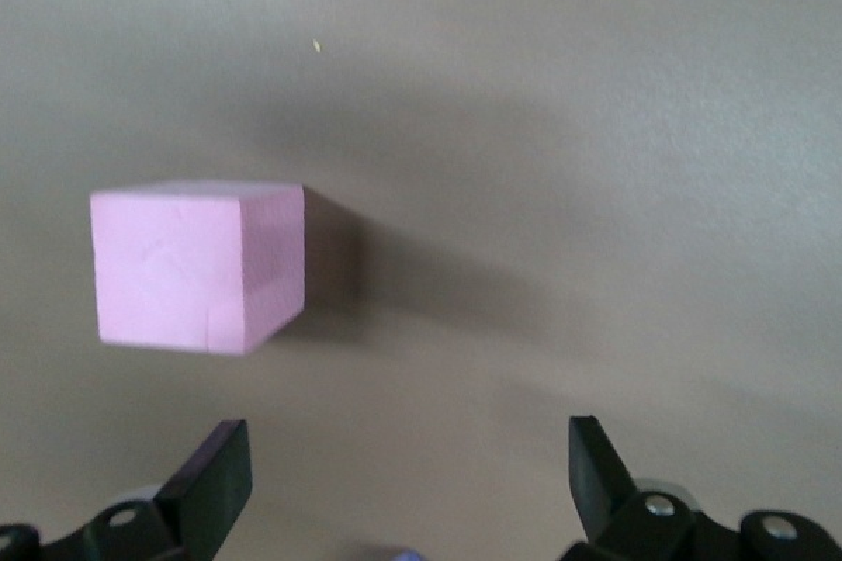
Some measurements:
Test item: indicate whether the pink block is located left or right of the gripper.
Left.
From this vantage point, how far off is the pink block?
0.200 metres.
